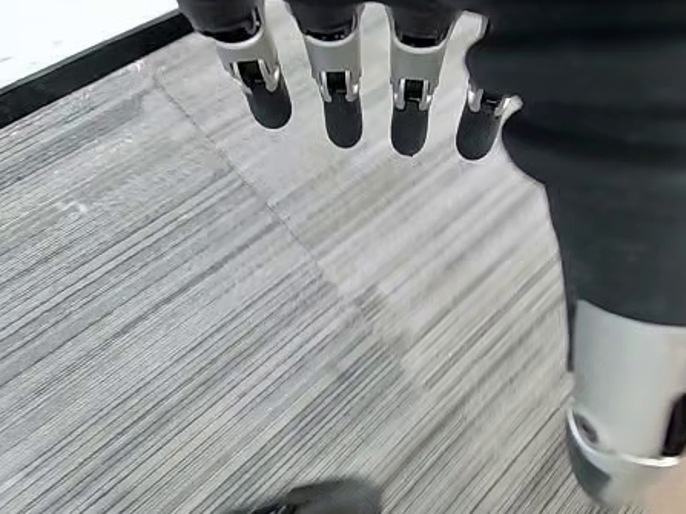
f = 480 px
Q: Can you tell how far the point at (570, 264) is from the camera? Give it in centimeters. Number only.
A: 6.9
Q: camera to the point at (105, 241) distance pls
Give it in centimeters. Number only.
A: 62.4
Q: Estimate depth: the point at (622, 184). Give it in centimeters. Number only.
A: 5.4
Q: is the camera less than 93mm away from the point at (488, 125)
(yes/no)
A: No
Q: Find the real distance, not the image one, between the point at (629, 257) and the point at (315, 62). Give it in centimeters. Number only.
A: 12.5
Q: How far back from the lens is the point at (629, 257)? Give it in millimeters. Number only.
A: 59
